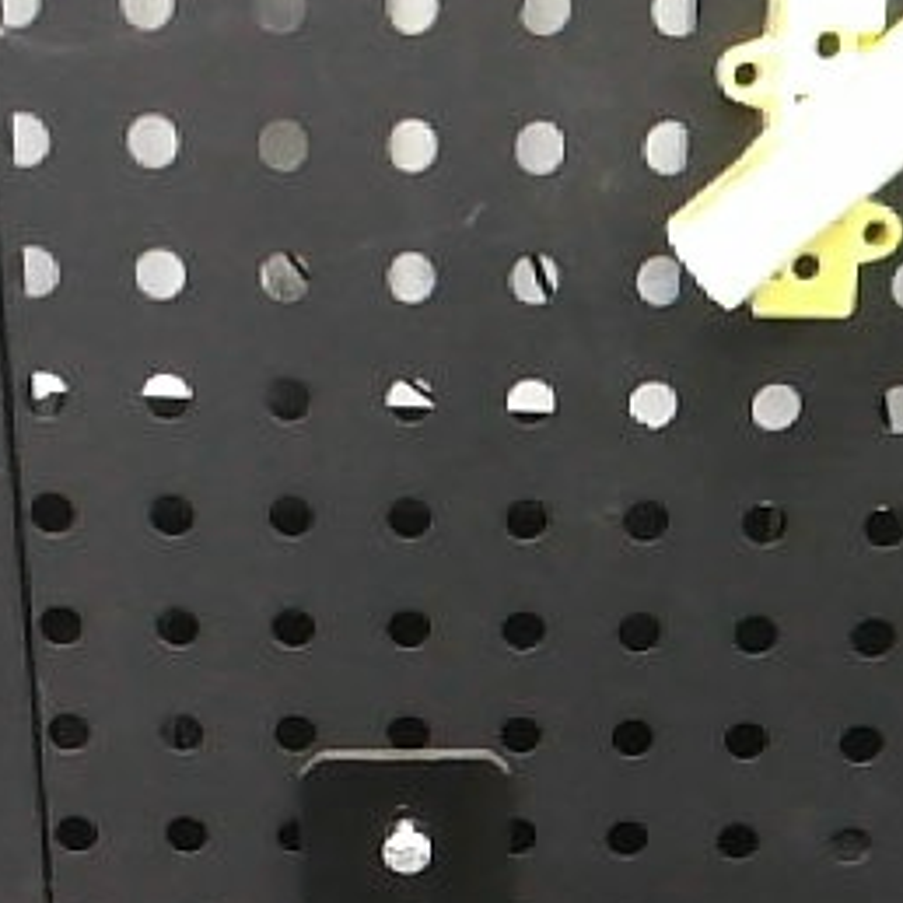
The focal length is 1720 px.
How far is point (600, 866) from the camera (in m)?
0.25
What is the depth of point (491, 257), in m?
0.22
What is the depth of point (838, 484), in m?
0.23
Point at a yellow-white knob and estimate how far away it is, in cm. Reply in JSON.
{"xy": [824, 148], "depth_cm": 19.6}
